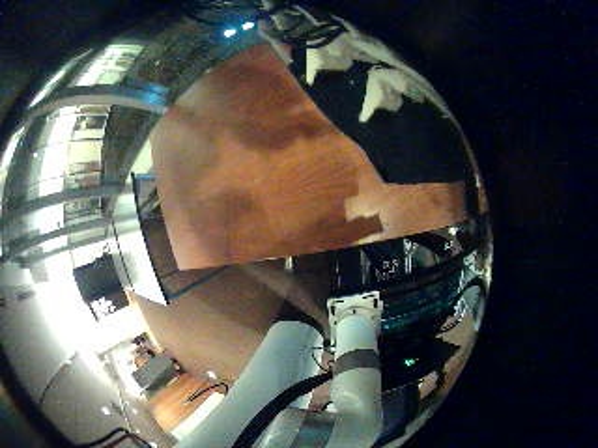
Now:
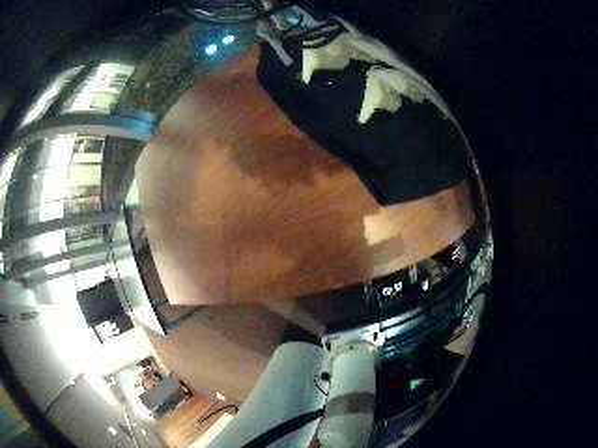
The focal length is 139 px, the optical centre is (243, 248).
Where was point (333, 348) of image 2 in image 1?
[337, 311]
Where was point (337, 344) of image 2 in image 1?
[340, 308]
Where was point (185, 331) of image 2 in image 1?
[184, 306]
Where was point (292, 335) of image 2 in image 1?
[287, 315]
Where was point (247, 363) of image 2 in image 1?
[241, 340]
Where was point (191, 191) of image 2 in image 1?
[214, 161]
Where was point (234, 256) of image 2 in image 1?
[253, 221]
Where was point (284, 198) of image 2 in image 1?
[303, 172]
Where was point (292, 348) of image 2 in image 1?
[287, 326]
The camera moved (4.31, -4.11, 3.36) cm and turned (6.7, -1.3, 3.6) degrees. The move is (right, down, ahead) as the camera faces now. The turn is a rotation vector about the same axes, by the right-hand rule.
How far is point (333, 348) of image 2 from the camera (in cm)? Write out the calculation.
Same point in image 1: (337, 311)
Lens distortion: too large to triangulate
Depth ~ 22.7 cm
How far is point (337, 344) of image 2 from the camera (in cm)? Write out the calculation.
Same point in image 1: (340, 308)
Lens distortion: too large to triangulate
Depth ~ 22.3 cm
